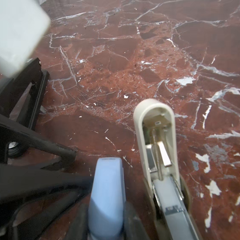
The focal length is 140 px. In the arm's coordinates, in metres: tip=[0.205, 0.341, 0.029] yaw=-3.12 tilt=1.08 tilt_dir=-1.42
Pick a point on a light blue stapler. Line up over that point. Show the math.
Light blue stapler: at (107, 186)
Going straight down, the gripper lands at: (102, 209)
Gap right in the image ≈ 0.003 m
Gap up in the image ≈ 0.013 m
Image right, in the arm's axes = (cos(yaw), sin(yaw)) = (cos(-3.12), sin(-3.12)) = (-1.000, -0.022)
Image up, in the arm's axes = (-sin(yaw), cos(yaw)) = (0.022, -1.000)
Move = gap right * image right + gap up * image up = 0.003 * (-1.000, -0.022) + 0.013 * (0.022, -1.000) = (-0.003, -0.013) m
Goal = tip + move = (0.205, 0.341) + (-0.003, -0.013) = (0.202, 0.328) m
Distance to move = sqrt((-0.003)^2 + (-0.013)^2) = 0.013 m
Lined up already (within 0.02 m)? 0.013 < 0.02, so yes
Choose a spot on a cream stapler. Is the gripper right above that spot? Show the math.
Cream stapler: at (156, 132)
Going straight down, the gripper lands at: (102, 209)
Gap right in the image ≈ 0.041 m
Gap up in the image ≈ 0.039 m
Image right, in the arm's axes = (cos(yaw), sin(yaw)) = (cos(-3.12), sin(-3.12)) = (-1.000, -0.022)
Image up, in the arm's axes = (-sin(yaw), cos(yaw)) = (0.022, -1.000)
Move = gap right * image right + gap up * image up = 0.041 * (-1.000, -0.022) + 0.039 * (0.022, -1.000) = (-0.040, -0.040) m
Goal = tip + move = (0.205, 0.341) + (-0.040, -0.040) = (0.165, 0.301) m
Distance to move = sqrt((-0.040)^2 + (-0.040)^2) = 0.057 m
Lined up (within 0.02 m)? 0.057 >= 0.02, so no
